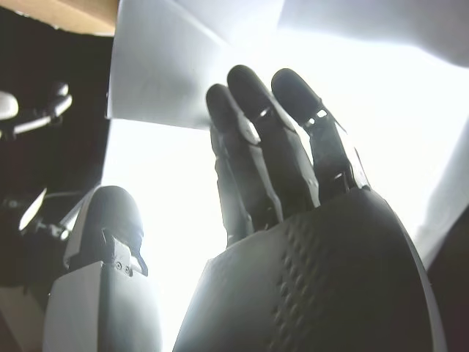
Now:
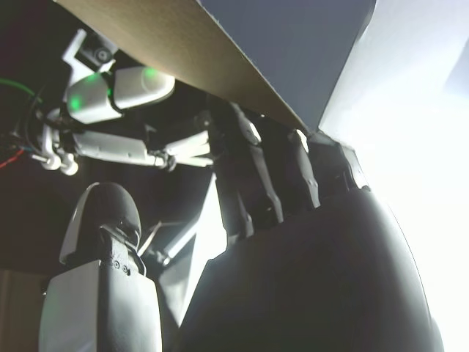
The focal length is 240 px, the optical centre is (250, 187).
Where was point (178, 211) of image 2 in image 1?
[72, 179]
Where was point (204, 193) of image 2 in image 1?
[102, 156]
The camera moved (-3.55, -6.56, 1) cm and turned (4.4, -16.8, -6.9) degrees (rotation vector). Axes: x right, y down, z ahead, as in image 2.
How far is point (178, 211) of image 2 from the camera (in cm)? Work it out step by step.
Match in image 1: (72, 179)
Lens distortion: small
Corrected for the turn = (72, 179) rotated by (-4.4, 16.8, 6.9) degrees = (165, 183)
Disparity in y = 183 − 211 = -28 px
Pixels from centre = 183 − 187 = -4 px
Depth = (focal length × move down − pixels from centre × move ahead) / disparity = (240 × (-6.56) − (-4) × 1) / (-28) = (-1574.4 − (-4)) / (-28) = -1570.4 / (-28) = 56.1 cm
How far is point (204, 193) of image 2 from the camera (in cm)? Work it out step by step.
Match in image 1: (102, 156)
Lens distortion: small
Corrected for the turn = (102, 156) rotated by (-4.4, 16.8, 6.9) degrees = (190, 166)
Disparity in y = 166 − 193 = -27 px
Pixels from centre = 166 − 187 = -21 px
Depth = (focal length × move down − pixels from centre × move ahead) / disparity = (240 × (-6.56) − (-21) × 1) / (-27) = (-1574.4 − (-21)) / (-27) = -1553.4 / (-27) = 57.5 cm
